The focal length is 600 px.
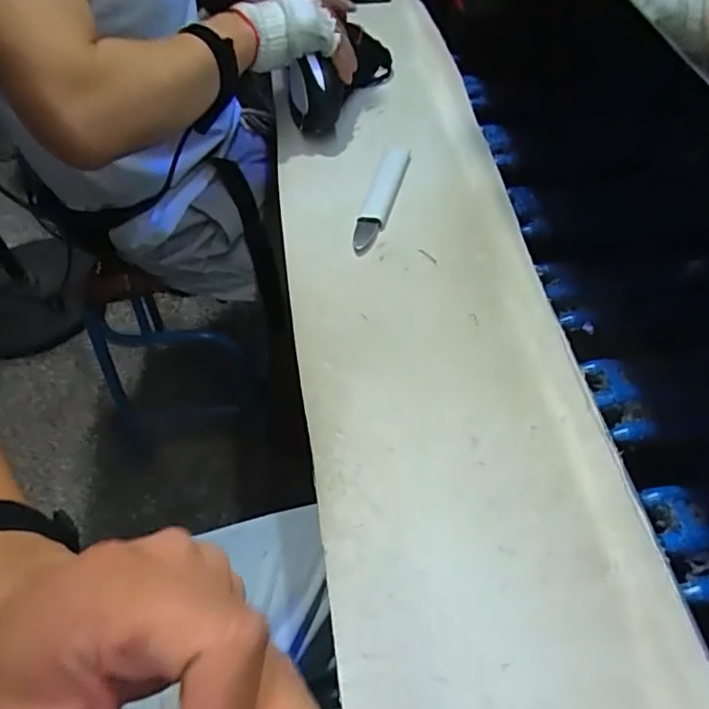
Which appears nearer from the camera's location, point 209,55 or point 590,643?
point 590,643

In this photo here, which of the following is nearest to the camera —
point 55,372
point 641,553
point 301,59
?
point 641,553

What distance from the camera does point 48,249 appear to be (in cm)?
160.2

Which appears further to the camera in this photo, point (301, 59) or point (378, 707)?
point (301, 59)

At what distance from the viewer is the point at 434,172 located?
0.666 metres

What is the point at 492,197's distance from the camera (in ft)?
2.073

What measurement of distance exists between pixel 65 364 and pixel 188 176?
0.801 metres

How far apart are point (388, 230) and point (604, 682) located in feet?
1.409

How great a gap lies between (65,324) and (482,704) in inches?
59.82

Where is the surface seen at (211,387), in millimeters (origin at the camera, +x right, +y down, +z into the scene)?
(-332, 77, 1408)

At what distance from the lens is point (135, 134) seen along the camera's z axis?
1.831ft

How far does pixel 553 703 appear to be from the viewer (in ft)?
1.169

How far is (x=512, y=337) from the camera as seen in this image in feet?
1.713

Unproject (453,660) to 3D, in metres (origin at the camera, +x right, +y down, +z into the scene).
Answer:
(0.063, 0.193, 0.374)

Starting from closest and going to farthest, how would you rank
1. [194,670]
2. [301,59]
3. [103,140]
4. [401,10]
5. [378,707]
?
1. [194,670]
2. [378,707]
3. [103,140]
4. [301,59]
5. [401,10]

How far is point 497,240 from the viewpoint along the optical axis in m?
0.594

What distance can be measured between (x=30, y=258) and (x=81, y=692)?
1.656 m

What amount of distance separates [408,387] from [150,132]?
0.336 m

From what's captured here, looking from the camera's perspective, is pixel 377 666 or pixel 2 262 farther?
pixel 2 262

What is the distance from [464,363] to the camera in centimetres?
50.9

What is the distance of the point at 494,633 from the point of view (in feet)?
1.252

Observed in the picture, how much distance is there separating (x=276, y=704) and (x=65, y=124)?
0.529 metres

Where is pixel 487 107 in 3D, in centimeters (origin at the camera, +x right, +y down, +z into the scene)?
(18.7, -34.4, 83.2)
